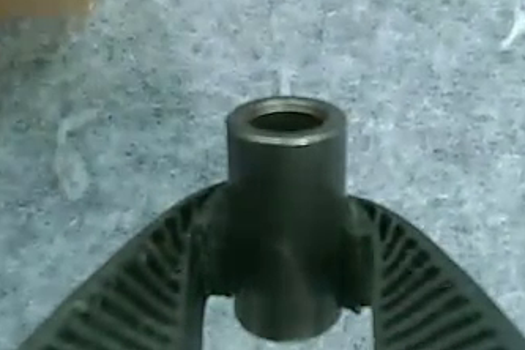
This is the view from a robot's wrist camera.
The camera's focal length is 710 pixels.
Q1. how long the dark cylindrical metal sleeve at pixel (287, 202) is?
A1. 3.8 cm

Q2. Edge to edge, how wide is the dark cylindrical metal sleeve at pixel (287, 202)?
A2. 1.8 cm

